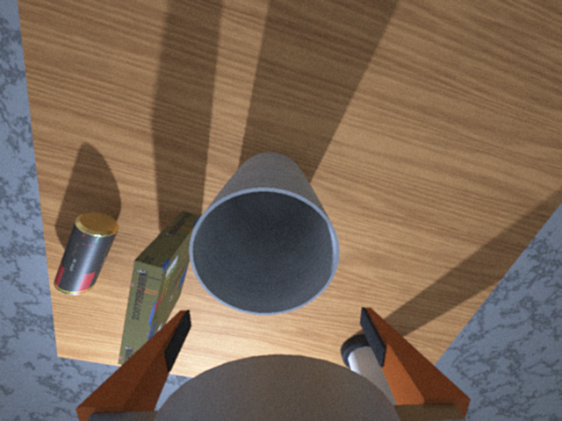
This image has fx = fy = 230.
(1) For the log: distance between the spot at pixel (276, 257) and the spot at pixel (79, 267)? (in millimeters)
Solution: 304
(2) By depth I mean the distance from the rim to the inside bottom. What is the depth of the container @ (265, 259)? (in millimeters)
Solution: 185
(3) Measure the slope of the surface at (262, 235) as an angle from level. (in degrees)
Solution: 88
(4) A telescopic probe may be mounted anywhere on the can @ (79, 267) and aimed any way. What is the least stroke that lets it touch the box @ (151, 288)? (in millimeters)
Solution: 80
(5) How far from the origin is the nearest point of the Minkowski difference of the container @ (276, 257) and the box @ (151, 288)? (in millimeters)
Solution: 64
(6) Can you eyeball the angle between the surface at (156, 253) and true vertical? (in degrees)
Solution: 0
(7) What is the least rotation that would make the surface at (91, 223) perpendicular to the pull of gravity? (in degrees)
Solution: 90
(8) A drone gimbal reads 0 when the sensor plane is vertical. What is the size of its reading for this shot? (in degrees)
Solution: 68
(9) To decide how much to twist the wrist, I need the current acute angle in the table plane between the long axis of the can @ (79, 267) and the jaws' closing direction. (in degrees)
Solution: 57
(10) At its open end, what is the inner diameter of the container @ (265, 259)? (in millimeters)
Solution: 111
